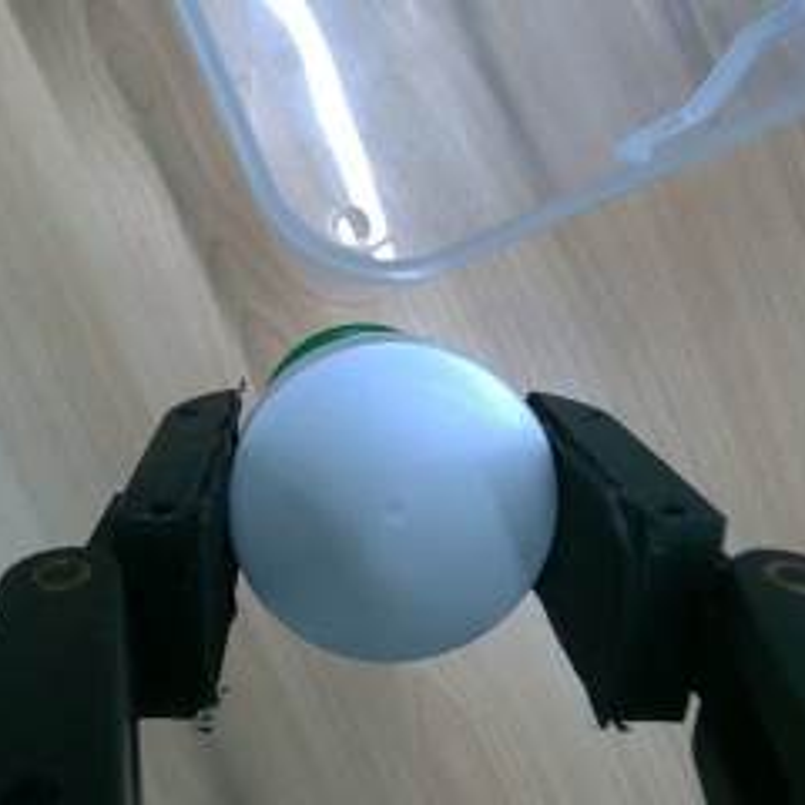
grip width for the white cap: 3.7 centimeters
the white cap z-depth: 8.2 centimeters
